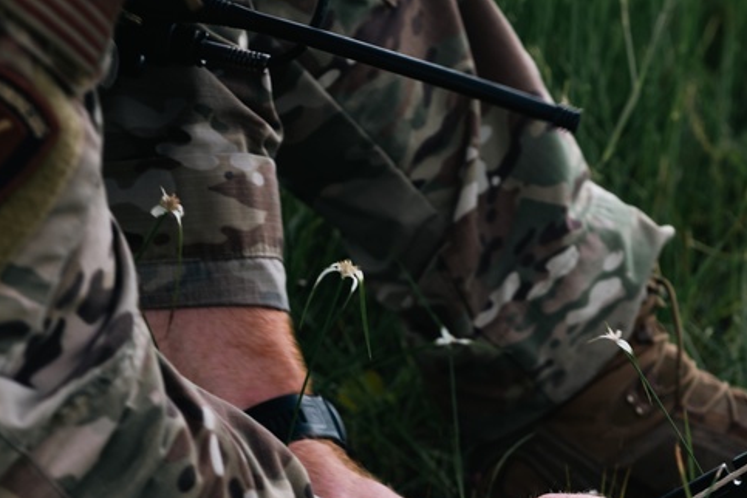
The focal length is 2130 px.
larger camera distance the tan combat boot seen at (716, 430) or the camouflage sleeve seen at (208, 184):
the tan combat boot
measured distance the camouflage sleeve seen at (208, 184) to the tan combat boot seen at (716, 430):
357 mm
